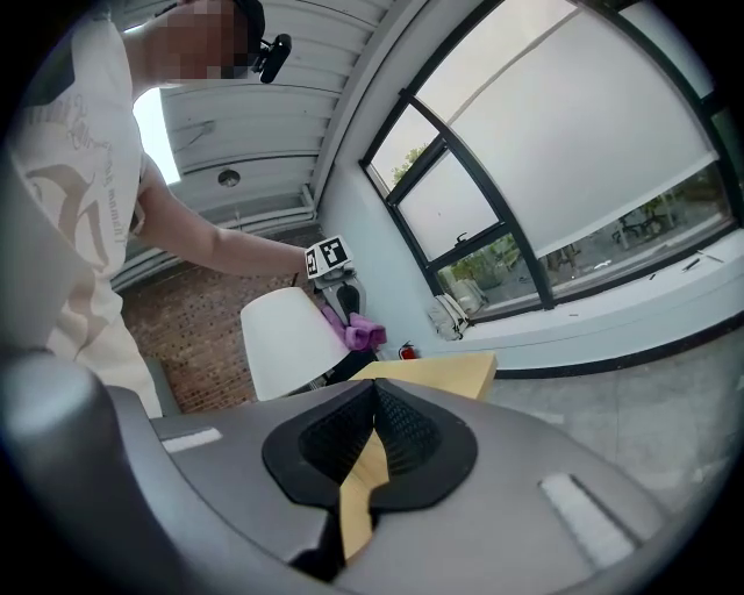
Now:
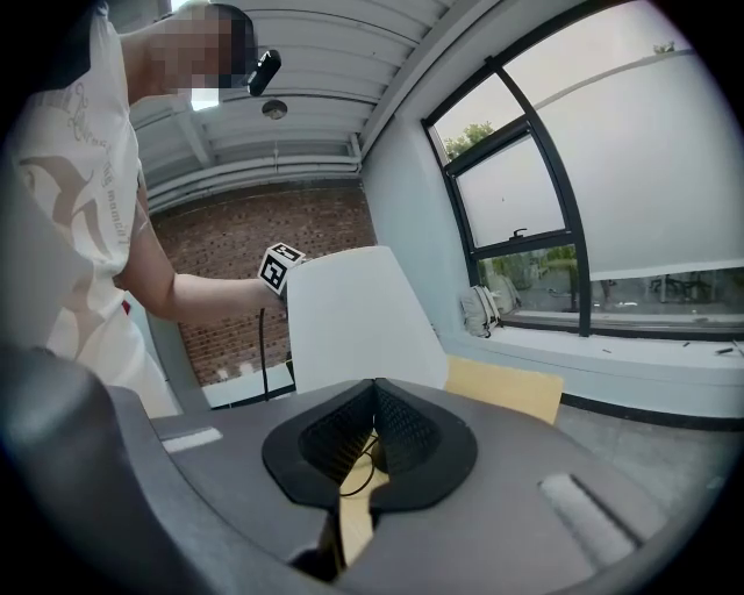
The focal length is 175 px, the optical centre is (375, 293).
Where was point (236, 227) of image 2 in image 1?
[212, 288]
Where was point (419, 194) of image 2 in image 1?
[368, 228]
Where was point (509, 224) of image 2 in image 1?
[451, 233]
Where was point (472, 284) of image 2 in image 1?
[435, 294]
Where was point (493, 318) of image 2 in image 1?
[461, 320]
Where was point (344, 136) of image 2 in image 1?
[296, 189]
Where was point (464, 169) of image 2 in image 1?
[402, 195]
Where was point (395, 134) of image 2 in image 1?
[338, 179]
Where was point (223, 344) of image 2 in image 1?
[217, 402]
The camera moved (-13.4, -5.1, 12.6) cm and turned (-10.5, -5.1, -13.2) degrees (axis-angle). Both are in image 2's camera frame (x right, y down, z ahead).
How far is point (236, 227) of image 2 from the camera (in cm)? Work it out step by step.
Match in image 1: (212, 288)
Lens distortion: too large to triangulate
Depth by eye ≈ 165.7 cm
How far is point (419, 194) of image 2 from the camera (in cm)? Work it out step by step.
Match in image 1: (368, 228)
Lens distortion: too large to triangulate
Depth by eye ≈ 150.5 cm
